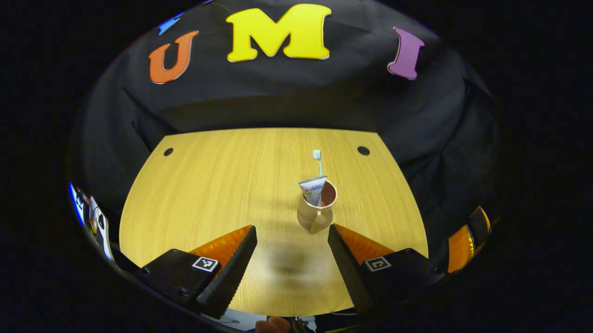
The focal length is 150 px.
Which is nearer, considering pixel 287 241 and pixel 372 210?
pixel 287 241

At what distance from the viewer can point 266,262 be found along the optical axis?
0.723 ft

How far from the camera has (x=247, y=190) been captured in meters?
0.330

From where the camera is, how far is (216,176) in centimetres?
34.7

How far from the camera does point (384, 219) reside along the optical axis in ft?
0.975

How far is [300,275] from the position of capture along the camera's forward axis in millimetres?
204

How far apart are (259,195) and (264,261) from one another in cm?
16.7

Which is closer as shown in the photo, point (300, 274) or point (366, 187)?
point (300, 274)

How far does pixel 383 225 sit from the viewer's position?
0.282 meters

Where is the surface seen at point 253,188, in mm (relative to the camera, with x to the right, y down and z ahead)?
(-100, 55, 335)

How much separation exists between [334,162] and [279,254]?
11.98 inches

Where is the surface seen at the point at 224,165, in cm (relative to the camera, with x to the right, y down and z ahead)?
(-19.8, -0.7, 37.4)

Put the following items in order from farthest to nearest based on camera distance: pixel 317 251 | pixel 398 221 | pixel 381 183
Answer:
pixel 381 183
pixel 398 221
pixel 317 251

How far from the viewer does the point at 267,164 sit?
1.264ft

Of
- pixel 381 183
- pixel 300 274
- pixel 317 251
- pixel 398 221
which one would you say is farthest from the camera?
pixel 381 183

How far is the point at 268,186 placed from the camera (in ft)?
1.123

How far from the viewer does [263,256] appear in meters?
0.227

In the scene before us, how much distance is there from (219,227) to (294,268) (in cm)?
17.7

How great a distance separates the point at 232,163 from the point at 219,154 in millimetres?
68

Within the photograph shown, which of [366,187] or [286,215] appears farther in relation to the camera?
[366,187]

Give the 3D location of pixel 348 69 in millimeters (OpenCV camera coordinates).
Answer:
(150, -320, 305)

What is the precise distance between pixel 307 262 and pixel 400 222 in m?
0.266

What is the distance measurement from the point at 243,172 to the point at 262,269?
0.266 m
